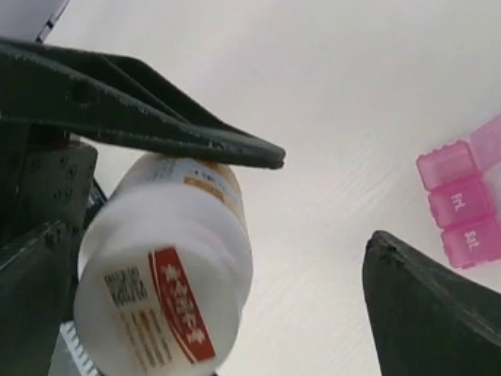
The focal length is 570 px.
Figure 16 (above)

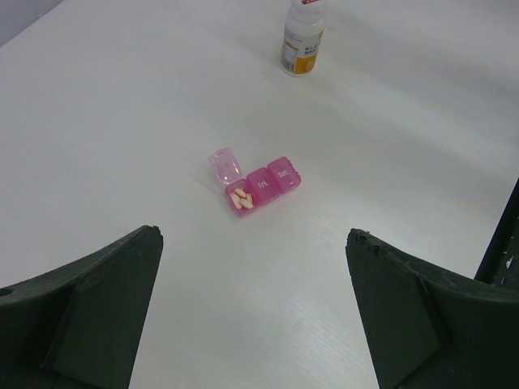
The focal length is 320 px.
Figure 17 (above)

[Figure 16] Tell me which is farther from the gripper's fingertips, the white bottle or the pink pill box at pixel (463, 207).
pink pill box

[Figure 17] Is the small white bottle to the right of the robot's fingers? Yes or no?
yes

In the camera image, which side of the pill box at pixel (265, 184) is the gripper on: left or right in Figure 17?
left

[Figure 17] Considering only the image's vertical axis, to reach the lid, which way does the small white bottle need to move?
down

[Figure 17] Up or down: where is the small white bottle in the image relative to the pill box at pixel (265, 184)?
up

